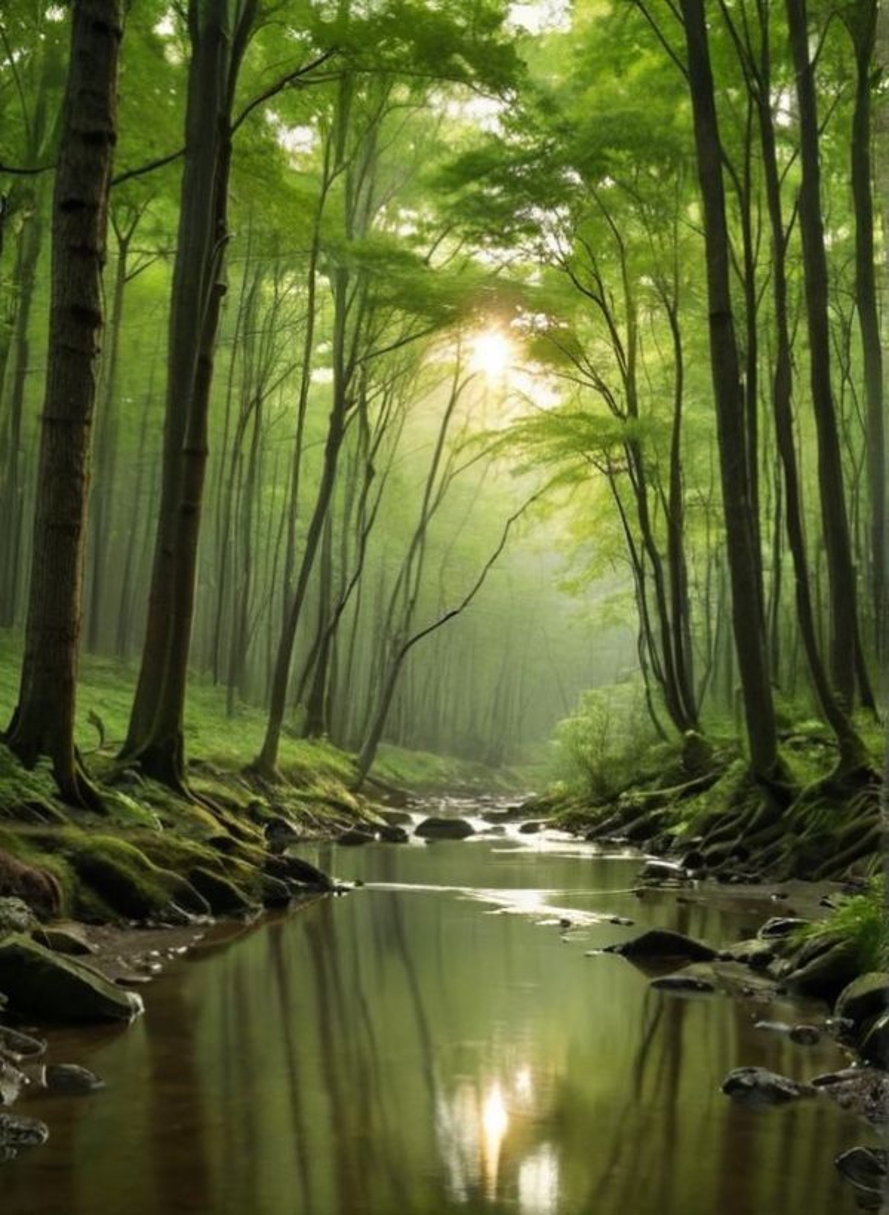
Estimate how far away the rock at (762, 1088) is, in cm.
402.7
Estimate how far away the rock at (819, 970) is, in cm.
563.3
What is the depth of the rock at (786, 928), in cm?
709.4
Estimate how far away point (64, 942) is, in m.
5.62
